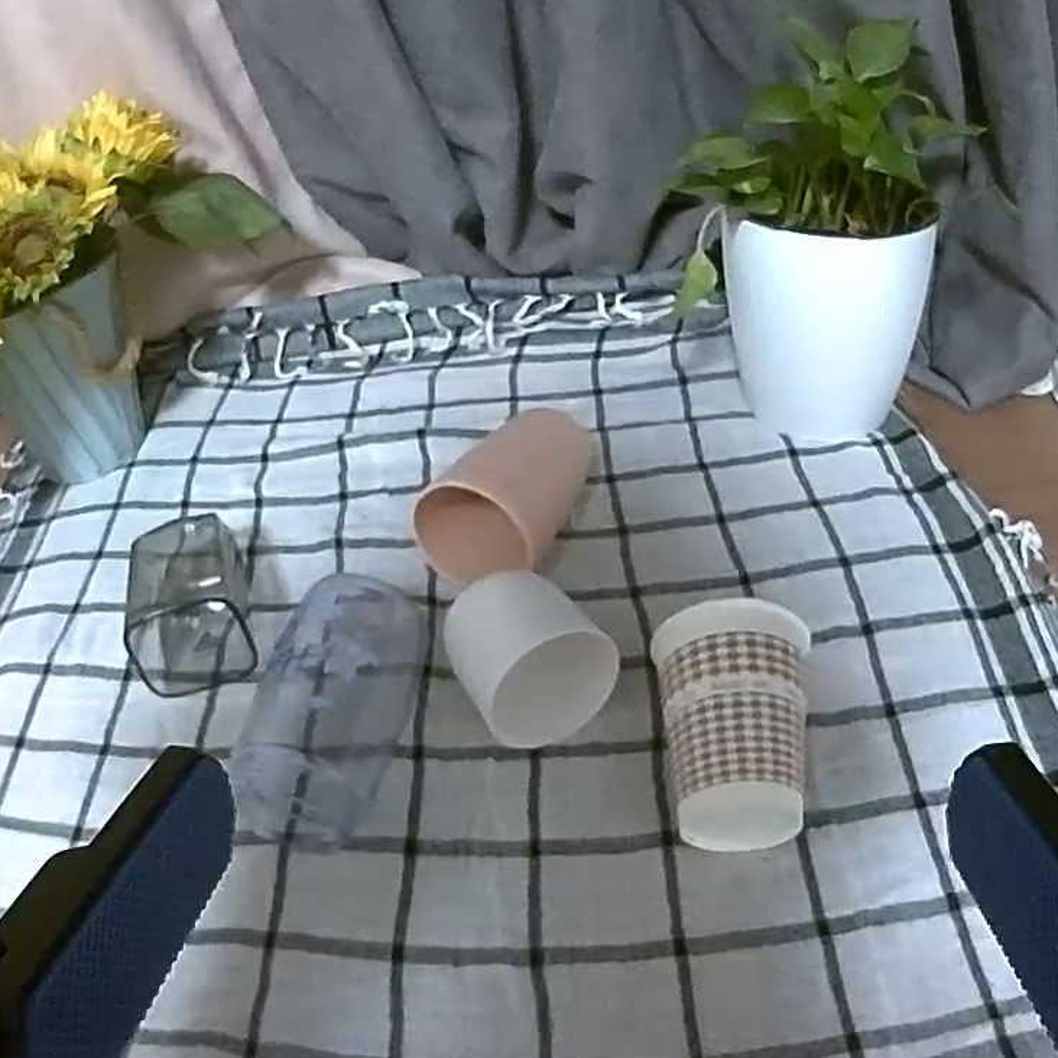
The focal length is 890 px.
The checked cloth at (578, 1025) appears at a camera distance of 11.9 inches.
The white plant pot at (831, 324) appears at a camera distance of 20.6 inches.
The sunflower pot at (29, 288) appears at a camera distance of 17.6 inches.
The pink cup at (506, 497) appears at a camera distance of 18.1 inches.
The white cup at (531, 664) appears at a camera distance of 15.0 inches.
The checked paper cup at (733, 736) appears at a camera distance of 13.6 inches.
